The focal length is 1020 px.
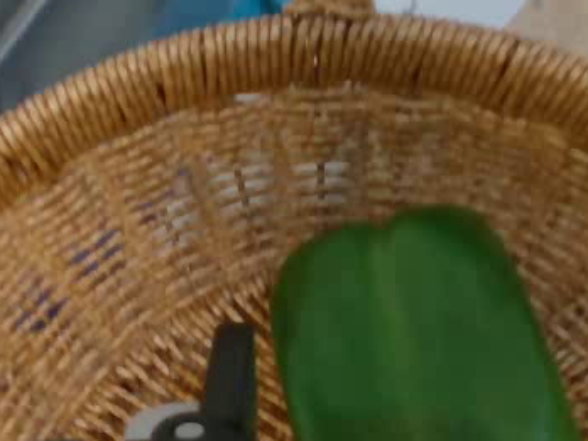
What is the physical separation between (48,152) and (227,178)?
0.051 m

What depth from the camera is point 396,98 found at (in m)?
0.268

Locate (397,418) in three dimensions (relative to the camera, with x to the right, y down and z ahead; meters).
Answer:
(0.022, 0.042, 0.218)

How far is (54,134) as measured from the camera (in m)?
0.259

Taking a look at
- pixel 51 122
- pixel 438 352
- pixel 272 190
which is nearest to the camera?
pixel 438 352

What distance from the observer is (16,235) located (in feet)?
0.885

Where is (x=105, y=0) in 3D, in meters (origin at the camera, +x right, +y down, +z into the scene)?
(-0.090, -0.105, 0.485)

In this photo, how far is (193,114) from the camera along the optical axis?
271 millimetres

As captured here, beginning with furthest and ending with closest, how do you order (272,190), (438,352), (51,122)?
(272,190)
(51,122)
(438,352)

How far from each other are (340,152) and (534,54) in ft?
0.205

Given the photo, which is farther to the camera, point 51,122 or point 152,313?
point 152,313

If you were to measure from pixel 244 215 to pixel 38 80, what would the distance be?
208 mm

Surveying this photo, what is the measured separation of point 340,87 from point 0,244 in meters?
0.098

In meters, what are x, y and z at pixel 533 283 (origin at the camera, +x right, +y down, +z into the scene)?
(0.066, 0.017, 0.283)

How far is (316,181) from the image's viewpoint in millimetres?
289

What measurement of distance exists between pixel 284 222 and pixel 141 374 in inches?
2.37

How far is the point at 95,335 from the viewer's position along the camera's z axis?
0.294m

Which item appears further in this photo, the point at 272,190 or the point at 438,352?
the point at 272,190

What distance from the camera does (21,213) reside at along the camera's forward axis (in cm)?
26.7

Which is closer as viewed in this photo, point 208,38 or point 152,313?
point 208,38

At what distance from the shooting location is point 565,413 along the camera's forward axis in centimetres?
21.9

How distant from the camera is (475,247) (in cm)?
23.8
